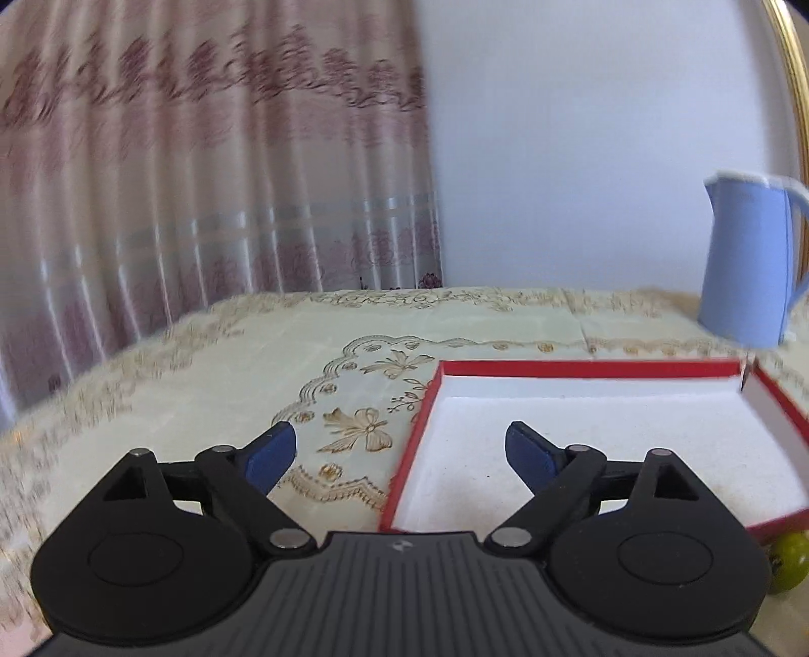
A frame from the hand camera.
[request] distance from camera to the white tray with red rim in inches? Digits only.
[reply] 10.8
